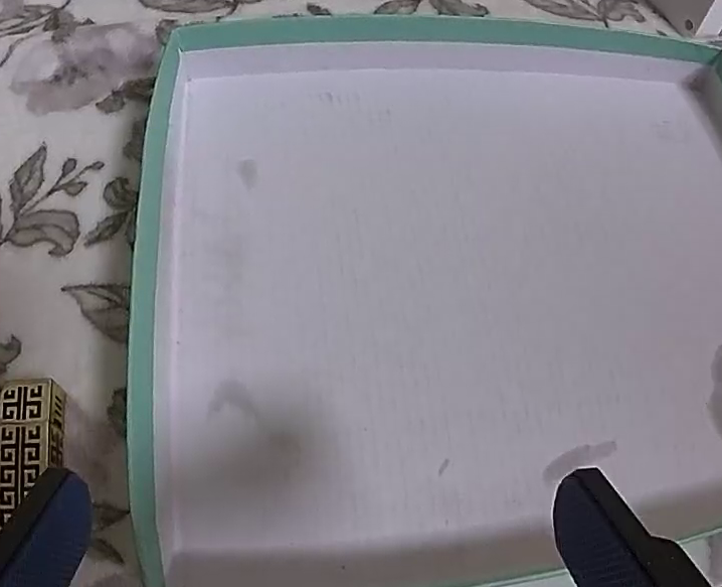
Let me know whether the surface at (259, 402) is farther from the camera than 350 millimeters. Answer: No.
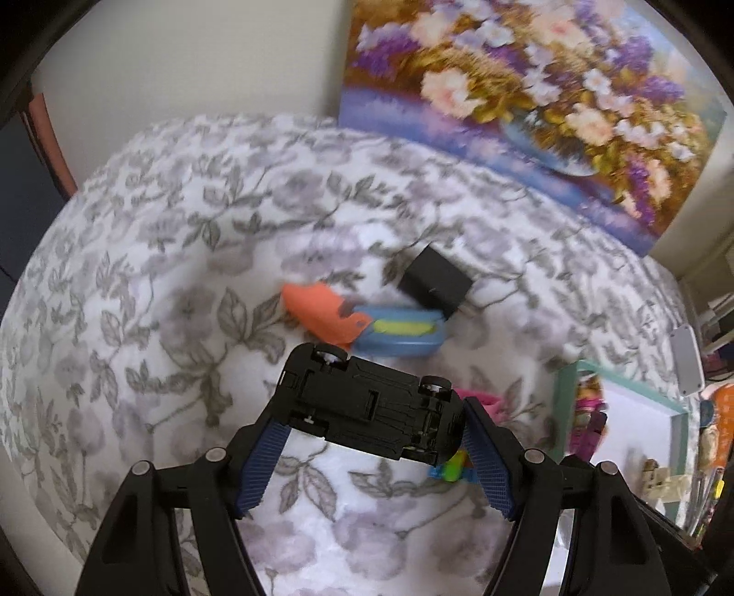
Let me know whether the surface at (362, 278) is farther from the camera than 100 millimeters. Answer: Yes.
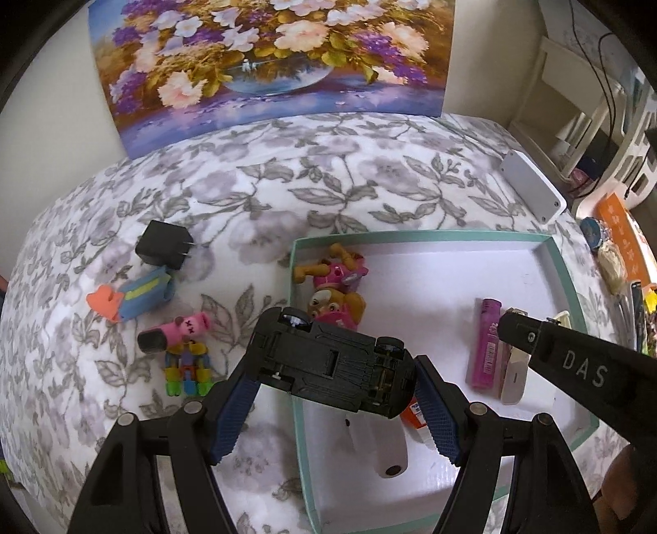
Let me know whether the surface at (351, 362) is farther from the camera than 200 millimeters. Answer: No.
